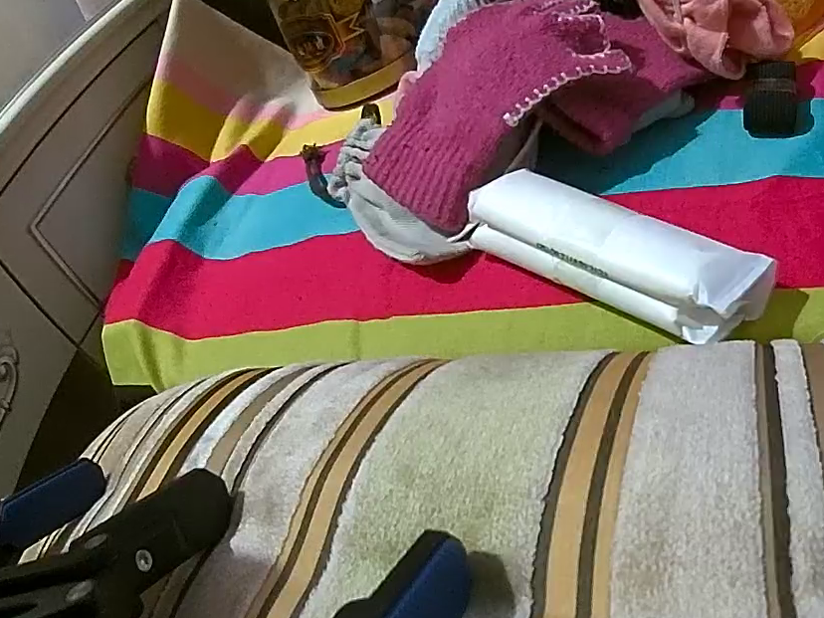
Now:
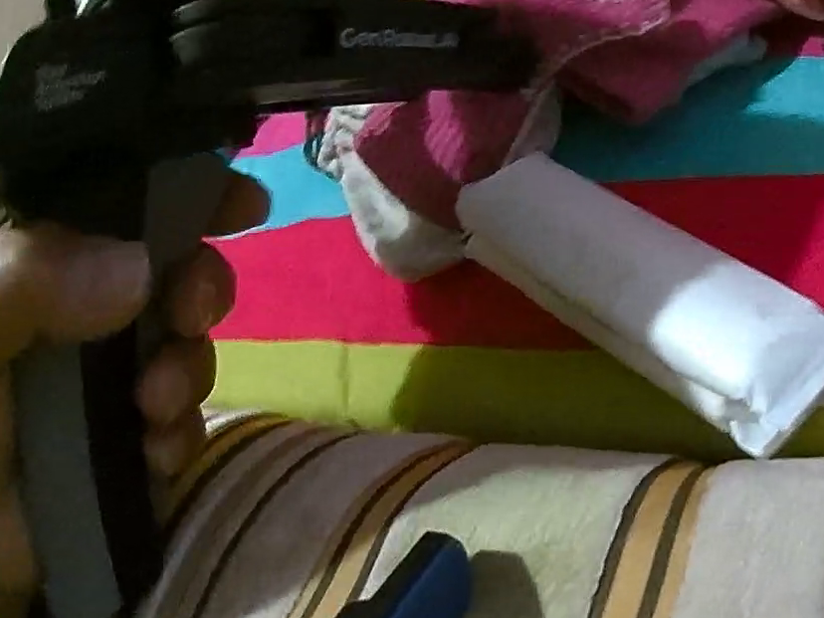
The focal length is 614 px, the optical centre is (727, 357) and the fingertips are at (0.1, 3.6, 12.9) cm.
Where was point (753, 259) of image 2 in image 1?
[691, 229]
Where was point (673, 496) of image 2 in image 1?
[620, 377]
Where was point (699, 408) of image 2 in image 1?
[656, 320]
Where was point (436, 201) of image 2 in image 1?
[442, 206]
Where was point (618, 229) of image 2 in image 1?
[595, 208]
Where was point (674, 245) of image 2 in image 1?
[635, 216]
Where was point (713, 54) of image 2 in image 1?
[656, 105]
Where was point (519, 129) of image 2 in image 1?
[511, 149]
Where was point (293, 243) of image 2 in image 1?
[303, 254]
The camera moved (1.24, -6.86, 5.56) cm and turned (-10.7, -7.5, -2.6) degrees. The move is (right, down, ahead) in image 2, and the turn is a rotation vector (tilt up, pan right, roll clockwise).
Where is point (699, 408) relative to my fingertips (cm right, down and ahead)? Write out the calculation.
In image 1: (656, 320)
Lens distortion: small
With the camera's turn undone = (656, 320) rotated by (10.7, 7.5, 2.6) degrees = (740, 201)
Disparity in y = 201 - 408 = -207 px
Pixels from centre = 201 - 357 = -156 px
Depth = (focal length × move down - pixels from centre × move ahead) / disparity = (614 × (-6.86) - (-156) × 5.56) / (-207) = (-4212.04 - (-867.36)) / (-207) = -3344.68 / (-207) = 16.2 cm
Right of the camera = (x - centre x) × depth / focal length = (699 - 727) × 16.2 / 614 = -0.7 cm
Down from the camera = (y - centre y) × depth / focal length = (408 - 357) × 16.2 / 614 = 1.3 cm
From the fingertips = (right, down, depth) - fingertips = (-0.7, 1.3, 16.2) - (0.1, 3.6, 12.9) = (-0.8, -2.3, 3.3) cm
If I closed now, would that point be between the fingertips? no
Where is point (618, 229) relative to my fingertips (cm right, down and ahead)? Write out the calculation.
In image 1: (595, 208)
Lens distortion: small
With the camera's turn undone = (595, 208) rotated by (10.7, 7.5, 2.6) degrees = (681, 79)
Disparity in y = 79 - 229 = -150 px
Pixels from centre = 79 - 357 = -278 px
Depth = (focal length × move down - pixels from centre × move ahead) / disparity = (614 × (-6.86) - (-278) × 5.56) / (-150) = (-4212.04 - (-1545.68)) / (-150) = -2666.36 / (-150) = 17.8 cm
Right of the camera = (x - centre x) × depth / focal length = (618 - 727) × 17.8 / 614 = -3.2 cm
Down from the camera = (y - centre y) × depth / focal length = (229 - 357) × 17.8 / 614 = -3.7 cm
From the fingertips = (right, down, depth) - fingertips = (-3.2, -3.7, 17.8) - (0.1, 3.6, 12.9) = (-3.3, -7.3, 4.9) cm
If I closed now, would that point be between the fingertips? no
